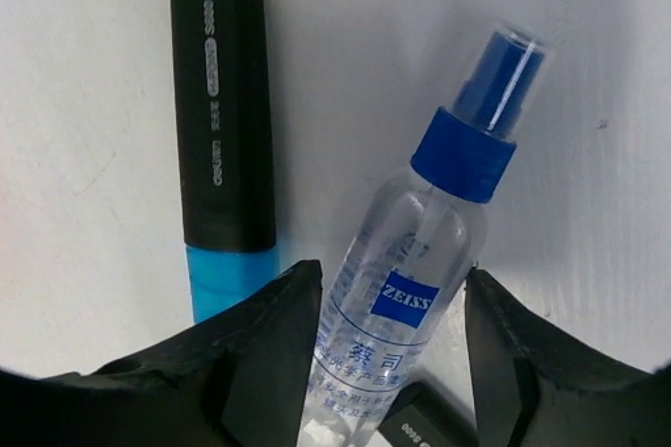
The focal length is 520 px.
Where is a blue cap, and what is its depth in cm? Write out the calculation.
Location: (466, 136)
Edges: (445, 191), (523, 35)
Size in pixels = sqrt((523 - 445)**2 + (191 - 35)**2) = 174 px
True size ~ 4.5 cm
Depth = focal length * true size / size in pixels = 520 * 4.5 / 174 = 13.4 cm
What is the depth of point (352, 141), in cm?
14.8
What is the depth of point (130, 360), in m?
0.08
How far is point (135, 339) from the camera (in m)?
0.18
